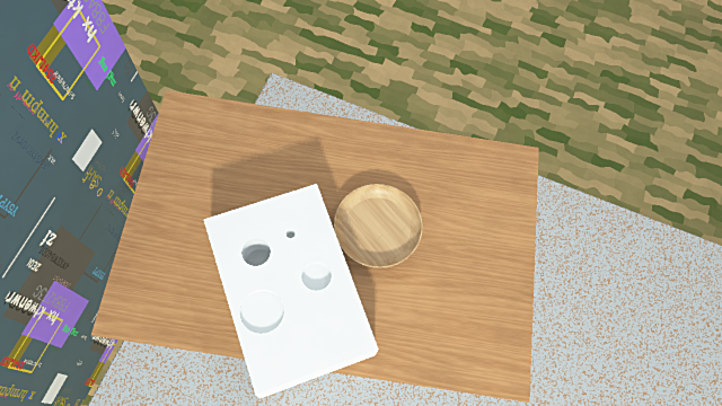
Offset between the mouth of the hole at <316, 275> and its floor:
1.1 cm
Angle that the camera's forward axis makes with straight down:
22°
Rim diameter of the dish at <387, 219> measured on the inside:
11.1 cm
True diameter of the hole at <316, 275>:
3.5 cm
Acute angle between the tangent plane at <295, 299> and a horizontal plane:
0°
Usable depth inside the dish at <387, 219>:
1.5 cm
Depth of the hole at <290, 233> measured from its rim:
1.3 cm
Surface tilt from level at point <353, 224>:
0°
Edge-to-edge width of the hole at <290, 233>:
1.1 cm
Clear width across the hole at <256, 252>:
3.4 cm
